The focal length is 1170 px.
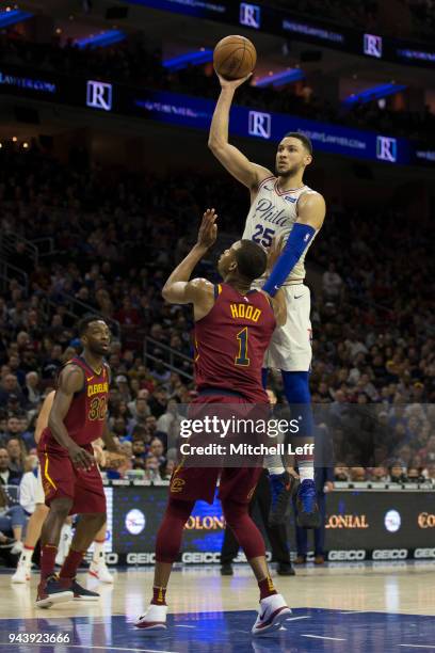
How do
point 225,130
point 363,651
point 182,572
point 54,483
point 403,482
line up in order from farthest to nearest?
point 403,482
point 182,572
point 54,483
point 225,130
point 363,651

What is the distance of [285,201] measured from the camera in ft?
27.0

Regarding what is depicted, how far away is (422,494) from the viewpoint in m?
17.0

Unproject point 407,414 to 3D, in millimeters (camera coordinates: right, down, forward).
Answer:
(2869, 1326, 17609)

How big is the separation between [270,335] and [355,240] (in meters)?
24.9

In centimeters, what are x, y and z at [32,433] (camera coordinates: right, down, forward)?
(-244, 141, 1541)

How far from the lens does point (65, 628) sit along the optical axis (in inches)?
317

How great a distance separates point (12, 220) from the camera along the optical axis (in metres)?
24.3

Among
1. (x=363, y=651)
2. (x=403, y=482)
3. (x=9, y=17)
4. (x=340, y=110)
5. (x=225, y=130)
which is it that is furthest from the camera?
(x=340, y=110)

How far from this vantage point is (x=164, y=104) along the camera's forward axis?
28016 mm

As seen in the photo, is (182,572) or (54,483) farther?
(182,572)

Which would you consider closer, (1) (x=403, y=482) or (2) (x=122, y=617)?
(2) (x=122, y=617)

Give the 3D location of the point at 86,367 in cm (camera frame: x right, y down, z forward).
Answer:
(-110, 35, 985)

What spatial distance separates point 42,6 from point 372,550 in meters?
19.1

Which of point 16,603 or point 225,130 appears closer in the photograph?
point 225,130

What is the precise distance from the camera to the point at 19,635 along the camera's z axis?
7.61 meters

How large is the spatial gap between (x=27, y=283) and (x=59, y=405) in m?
13.2

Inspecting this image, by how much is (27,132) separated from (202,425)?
23396 millimetres

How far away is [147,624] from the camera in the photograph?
784 centimetres

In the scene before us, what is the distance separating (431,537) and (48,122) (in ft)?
56.3

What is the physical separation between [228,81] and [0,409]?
942cm

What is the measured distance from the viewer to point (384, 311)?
29781 mm

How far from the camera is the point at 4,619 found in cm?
861
